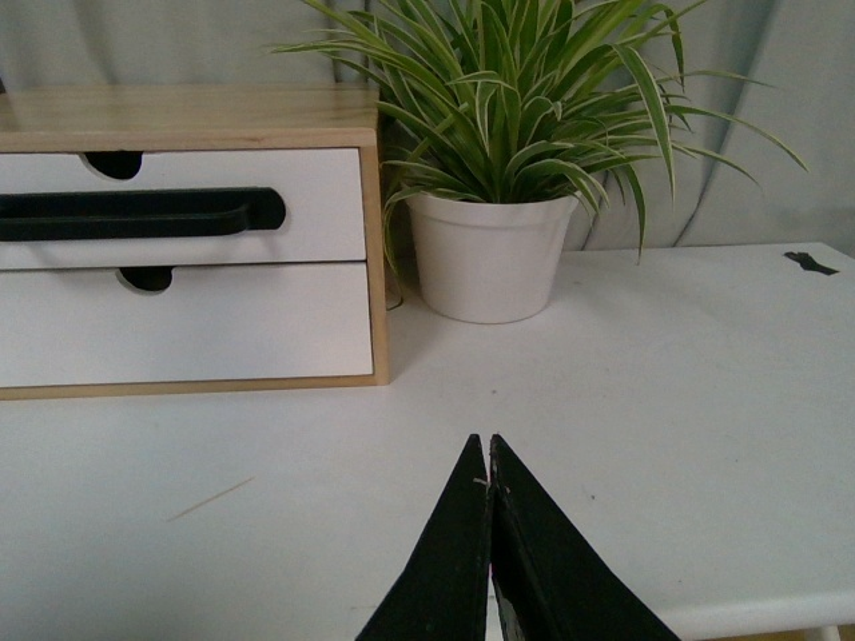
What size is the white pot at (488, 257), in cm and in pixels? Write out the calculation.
Real span ≈ 13.7 cm
Edges: (417, 257), (558, 260)
Span in pixels = sqrt((558 - 417)^2 + (260 - 257)^2) = 141 px
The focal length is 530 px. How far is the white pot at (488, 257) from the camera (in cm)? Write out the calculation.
Distance from the camera = focal length * real span / span in pixels = 530 * 13.7 / 141 = 51.5 cm
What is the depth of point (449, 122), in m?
0.48
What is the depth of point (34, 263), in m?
0.37
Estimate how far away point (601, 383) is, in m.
0.45
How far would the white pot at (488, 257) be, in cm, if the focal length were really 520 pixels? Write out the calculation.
Distance from the camera = focal length * real span / span in pixels = 520 * 13.7 / 141 = 50.5 cm
